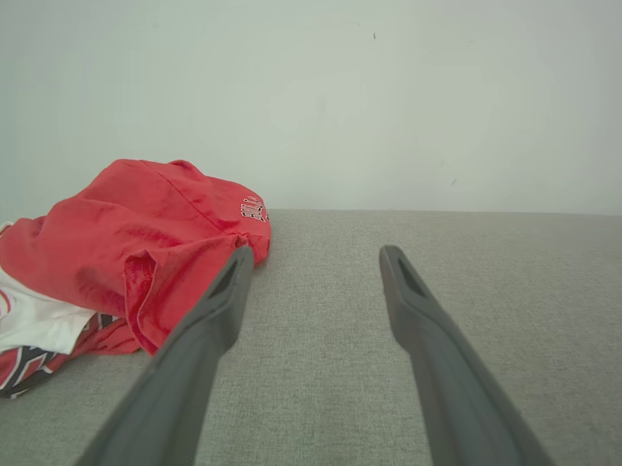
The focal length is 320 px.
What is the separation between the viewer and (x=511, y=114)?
573 mm

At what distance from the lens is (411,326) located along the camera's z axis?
3.03 inches

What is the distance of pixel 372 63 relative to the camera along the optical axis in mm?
547

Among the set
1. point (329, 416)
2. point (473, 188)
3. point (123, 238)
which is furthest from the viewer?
point (473, 188)

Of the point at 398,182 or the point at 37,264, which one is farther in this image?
the point at 398,182

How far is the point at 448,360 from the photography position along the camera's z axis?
64 millimetres

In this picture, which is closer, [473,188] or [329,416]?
[329,416]

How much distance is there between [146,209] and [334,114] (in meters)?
0.419

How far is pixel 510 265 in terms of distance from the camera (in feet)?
1.076

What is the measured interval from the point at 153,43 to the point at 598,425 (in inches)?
28.97

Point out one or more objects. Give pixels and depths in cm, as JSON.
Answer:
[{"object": "garment", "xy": [111, 259], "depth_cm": 20.7}]

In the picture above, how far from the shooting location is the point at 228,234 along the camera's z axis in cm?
29.3

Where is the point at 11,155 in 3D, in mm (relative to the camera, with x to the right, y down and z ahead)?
(-621, -163, 630)

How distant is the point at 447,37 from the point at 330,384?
1.895 ft

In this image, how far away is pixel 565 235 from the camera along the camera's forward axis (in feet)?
1.276

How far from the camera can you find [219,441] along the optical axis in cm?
18.3

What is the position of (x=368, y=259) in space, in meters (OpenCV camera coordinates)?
(0.064, 0.029, 0.340)

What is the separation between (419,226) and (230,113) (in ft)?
1.322
